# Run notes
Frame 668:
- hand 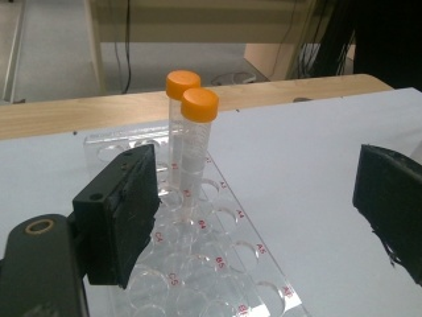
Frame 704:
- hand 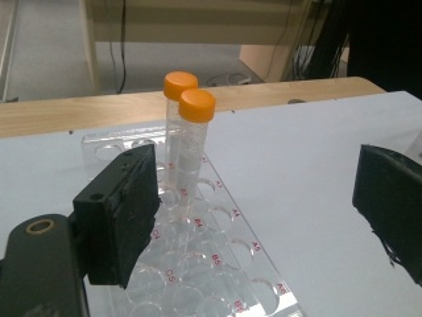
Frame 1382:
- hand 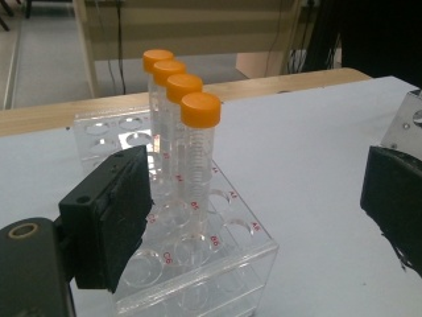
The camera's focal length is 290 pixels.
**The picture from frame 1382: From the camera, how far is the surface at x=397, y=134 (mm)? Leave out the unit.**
331

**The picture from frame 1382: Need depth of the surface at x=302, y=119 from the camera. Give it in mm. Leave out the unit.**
388

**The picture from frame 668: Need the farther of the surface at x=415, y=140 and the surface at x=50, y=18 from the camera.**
surface at x=50, y=18

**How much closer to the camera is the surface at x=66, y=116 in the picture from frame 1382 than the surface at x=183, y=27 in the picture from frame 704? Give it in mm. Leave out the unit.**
1043

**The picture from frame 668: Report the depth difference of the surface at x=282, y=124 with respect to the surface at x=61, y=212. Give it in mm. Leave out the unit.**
139

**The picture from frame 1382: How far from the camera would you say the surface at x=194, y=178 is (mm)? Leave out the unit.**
174

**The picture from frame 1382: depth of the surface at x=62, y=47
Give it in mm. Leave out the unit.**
2415

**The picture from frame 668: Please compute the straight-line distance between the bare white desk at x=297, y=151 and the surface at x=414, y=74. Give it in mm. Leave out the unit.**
1076

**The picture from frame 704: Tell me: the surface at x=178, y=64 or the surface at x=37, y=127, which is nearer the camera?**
surface at x=37, y=127

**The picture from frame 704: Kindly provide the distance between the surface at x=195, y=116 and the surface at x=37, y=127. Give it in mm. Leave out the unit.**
263

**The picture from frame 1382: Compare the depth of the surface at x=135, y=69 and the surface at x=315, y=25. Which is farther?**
surface at x=135, y=69

